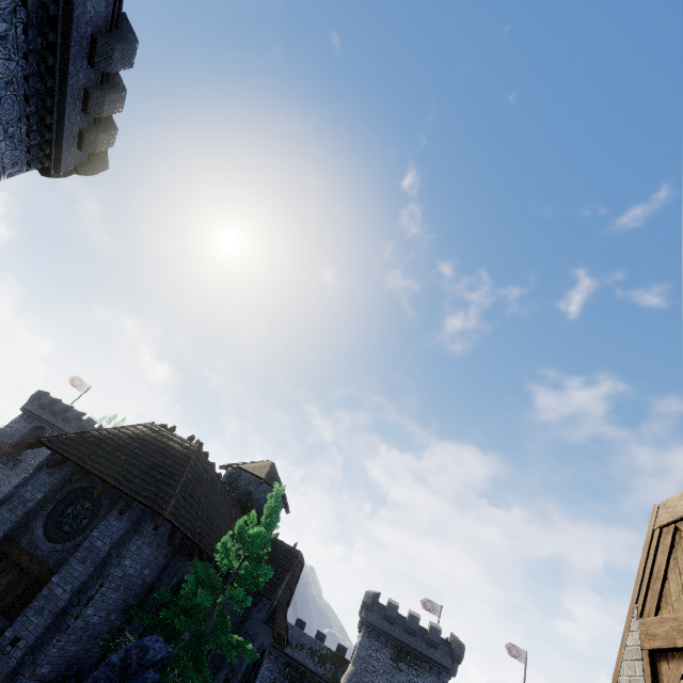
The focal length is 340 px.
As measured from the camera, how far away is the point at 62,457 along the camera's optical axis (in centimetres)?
1388

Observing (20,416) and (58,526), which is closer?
(58,526)

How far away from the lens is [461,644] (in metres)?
37.9

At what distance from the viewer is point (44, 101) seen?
1417 cm

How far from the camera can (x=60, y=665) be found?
419 inches

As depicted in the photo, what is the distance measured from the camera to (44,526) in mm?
12727

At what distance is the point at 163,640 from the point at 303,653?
39665 mm

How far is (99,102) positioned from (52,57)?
2.73 metres

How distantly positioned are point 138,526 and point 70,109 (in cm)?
1795

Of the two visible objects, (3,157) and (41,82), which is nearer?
(41,82)

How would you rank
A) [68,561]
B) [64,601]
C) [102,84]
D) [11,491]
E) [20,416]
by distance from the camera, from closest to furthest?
[64,601], [68,561], [11,491], [102,84], [20,416]

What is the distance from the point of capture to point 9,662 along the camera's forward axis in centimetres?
984

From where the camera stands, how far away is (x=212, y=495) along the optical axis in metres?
17.8

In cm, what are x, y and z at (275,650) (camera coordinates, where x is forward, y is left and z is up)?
(4006, 770, -3624)

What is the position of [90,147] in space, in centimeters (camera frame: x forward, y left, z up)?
(1762, 1297, 1000)

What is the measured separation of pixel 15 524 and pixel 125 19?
20230 mm

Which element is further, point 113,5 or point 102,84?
point 102,84

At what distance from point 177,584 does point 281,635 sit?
36.9 ft

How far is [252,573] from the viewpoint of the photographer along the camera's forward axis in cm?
1373

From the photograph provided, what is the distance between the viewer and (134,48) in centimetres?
1436

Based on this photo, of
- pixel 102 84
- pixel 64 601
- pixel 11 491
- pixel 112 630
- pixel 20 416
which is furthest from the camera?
pixel 20 416

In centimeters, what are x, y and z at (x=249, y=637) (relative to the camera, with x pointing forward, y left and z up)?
(1928, 521, -1672)

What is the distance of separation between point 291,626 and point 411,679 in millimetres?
14456
